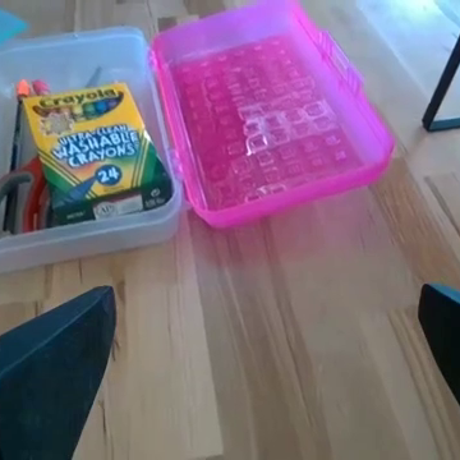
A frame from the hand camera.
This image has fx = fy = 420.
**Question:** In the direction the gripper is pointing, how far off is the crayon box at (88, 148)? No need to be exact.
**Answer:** ~7 inches

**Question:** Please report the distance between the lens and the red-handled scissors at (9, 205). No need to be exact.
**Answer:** ~11 inches

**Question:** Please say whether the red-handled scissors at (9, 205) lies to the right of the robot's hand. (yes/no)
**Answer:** no

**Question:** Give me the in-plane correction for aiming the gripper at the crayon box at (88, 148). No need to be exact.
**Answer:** 4 inches left and 1 inch up

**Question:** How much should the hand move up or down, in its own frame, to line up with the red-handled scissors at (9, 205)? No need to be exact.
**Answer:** 1 inch down

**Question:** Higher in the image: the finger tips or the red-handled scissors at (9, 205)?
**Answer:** the red-handled scissors at (9, 205)

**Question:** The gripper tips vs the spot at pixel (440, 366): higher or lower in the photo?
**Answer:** higher

